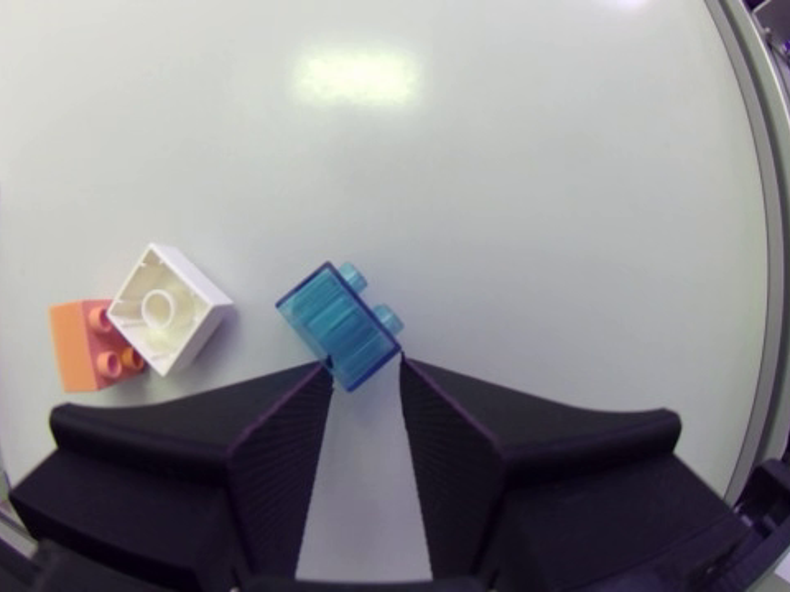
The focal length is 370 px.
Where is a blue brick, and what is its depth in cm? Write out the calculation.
Position in the image: (339, 323)
Endpoints: (306, 278), (381, 367)
Span in pixels = sqrt((381 - 306)^2 + (367 - 278)^2) = 116 px
Real span ≈ 3.1 cm
Depth = focal length * real span / span in pixels = 370 * 3.1 / 116 = 9.9 cm
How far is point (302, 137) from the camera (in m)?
0.133
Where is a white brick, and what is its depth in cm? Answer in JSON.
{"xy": [167, 308], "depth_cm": 11.1}
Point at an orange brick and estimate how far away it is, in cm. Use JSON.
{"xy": [88, 342], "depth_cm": 9.8}
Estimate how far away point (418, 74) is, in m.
0.135
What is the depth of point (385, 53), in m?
0.135
